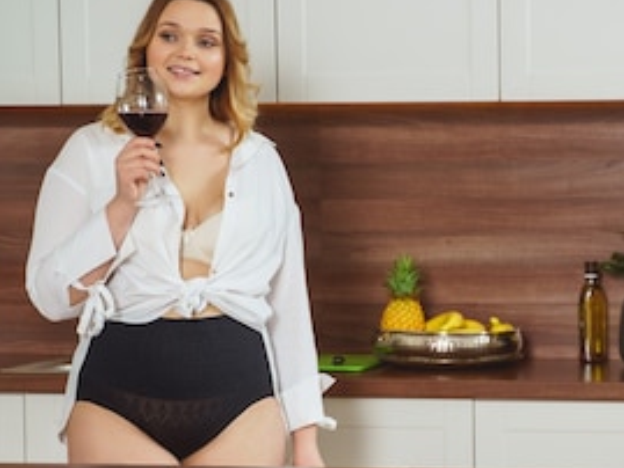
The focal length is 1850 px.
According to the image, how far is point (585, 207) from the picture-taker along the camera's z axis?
4574mm

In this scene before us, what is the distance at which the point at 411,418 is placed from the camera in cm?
401

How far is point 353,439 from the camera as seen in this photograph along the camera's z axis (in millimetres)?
4036

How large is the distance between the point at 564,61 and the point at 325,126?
0.79 m

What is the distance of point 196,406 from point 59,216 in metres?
0.45

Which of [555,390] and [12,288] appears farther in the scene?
[12,288]

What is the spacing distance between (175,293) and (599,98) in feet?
3.86

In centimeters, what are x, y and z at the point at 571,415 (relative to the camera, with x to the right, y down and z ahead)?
(55, 39, 392)

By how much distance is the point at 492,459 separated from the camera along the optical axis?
3.97 metres

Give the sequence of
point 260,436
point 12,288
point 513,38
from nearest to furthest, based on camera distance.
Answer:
point 260,436 → point 513,38 → point 12,288

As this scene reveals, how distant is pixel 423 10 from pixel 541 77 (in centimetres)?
31

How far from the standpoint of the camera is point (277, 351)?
366 cm

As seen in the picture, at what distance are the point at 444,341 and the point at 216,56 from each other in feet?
3.06

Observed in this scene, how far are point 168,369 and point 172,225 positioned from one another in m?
0.27

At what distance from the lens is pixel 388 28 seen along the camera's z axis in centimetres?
423

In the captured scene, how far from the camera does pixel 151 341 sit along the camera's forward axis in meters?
3.50

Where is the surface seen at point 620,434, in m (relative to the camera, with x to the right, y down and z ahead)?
(0.65, 0.43, 3.89)

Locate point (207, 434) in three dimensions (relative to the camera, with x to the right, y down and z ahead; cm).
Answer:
(-20, 38, 348)

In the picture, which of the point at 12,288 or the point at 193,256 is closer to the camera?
the point at 193,256

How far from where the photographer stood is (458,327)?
4.30 m

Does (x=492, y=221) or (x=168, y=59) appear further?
(x=492, y=221)

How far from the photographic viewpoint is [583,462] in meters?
3.91

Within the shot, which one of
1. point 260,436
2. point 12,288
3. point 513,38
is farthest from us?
point 12,288
